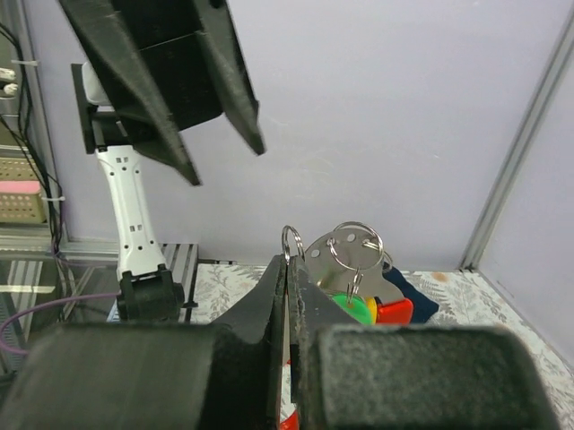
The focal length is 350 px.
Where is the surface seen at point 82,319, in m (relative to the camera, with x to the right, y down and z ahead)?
(-0.363, 0.175, 0.606)

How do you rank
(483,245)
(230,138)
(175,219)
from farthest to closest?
(483,245)
(175,219)
(230,138)

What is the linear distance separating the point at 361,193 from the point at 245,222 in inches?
11.12

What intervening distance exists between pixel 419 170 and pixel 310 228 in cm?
28.9

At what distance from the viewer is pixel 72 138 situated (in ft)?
2.240

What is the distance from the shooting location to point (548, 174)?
2.438ft

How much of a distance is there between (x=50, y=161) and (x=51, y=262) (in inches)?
8.22

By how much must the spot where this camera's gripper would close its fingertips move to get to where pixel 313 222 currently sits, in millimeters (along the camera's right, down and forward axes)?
(57, -10, 700)

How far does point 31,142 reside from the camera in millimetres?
662

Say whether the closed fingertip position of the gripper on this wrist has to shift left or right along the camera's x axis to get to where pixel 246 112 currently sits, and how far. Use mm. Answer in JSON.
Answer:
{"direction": "left", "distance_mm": 20}

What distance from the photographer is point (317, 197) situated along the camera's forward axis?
819 millimetres

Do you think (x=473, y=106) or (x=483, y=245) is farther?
(x=483, y=245)

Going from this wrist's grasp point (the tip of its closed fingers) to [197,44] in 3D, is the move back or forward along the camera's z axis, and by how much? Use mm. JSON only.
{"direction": "forward", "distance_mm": 48}

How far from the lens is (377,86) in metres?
0.716

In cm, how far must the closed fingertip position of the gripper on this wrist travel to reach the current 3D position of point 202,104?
12.4

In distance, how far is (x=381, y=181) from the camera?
0.820 metres

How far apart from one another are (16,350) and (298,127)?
0.612 meters

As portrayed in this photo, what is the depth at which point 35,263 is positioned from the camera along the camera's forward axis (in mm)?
712

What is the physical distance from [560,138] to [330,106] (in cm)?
48.2

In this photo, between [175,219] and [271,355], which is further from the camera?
[175,219]

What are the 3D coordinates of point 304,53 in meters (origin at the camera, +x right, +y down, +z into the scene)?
(0.027, -0.318, 0.669)

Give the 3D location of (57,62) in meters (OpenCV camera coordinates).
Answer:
(-0.414, -0.280, 0.618)

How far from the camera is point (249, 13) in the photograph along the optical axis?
24.71 inches

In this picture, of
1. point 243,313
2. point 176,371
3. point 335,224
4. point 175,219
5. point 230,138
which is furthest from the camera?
point 335,224

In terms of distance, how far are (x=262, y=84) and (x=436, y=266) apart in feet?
2.180

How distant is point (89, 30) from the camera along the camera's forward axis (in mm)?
158

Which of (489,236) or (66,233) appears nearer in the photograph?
(66,233)
